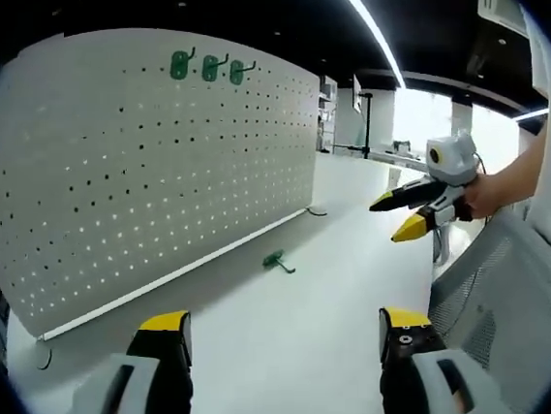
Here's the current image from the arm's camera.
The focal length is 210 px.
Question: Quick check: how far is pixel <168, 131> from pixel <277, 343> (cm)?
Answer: 29.7

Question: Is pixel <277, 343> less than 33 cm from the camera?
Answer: Yes.

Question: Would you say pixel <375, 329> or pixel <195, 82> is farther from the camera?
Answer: pixel <195, 82>

